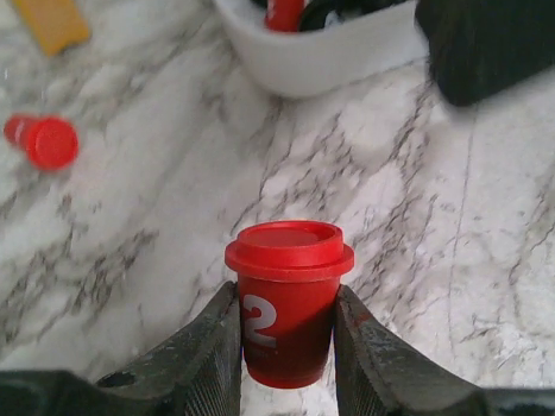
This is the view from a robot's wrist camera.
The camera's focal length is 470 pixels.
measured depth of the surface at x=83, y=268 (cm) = 29.1
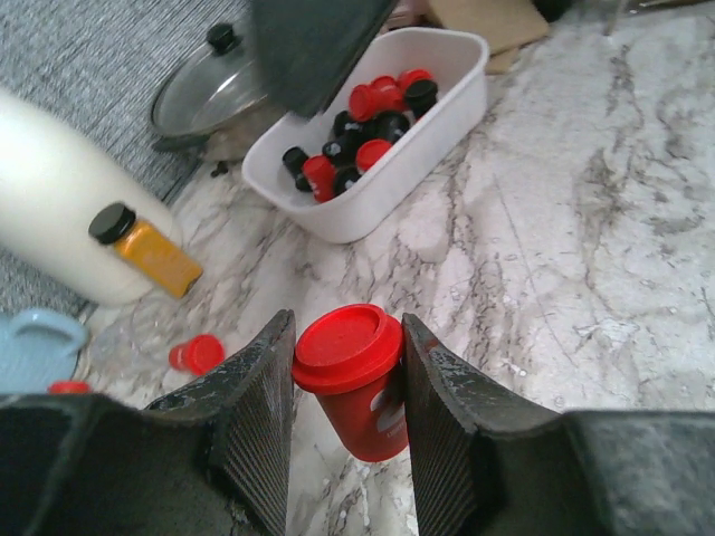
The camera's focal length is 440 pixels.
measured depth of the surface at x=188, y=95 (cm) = 59.9
